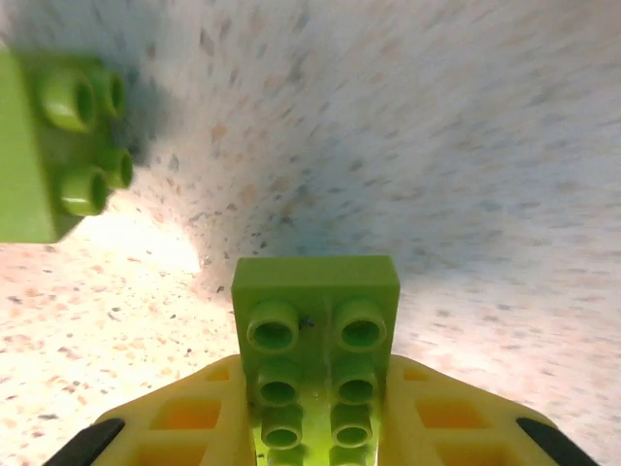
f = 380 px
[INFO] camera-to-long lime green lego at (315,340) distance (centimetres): 7.6
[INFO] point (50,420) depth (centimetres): 12.3
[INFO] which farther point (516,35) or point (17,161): point (516,35)
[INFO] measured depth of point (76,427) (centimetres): 12.5
